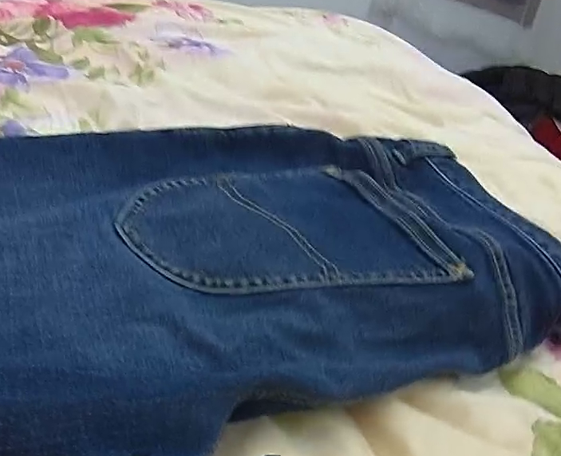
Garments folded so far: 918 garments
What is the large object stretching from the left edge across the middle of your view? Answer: It is a pair of blue denim jeans.
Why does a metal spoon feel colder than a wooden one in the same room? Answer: Metal conducts heat away from your skin faster than wood does, so it feels colder.
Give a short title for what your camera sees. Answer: Folded Jeans on a Bed
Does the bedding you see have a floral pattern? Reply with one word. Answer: Yes
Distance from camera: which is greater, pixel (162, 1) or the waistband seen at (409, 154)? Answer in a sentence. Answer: Given pixel (162, 1) and the waistband seen at (409, 154), the farther one from the lens is pixel (162, 1).
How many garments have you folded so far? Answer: I have folded 918 garments so far.
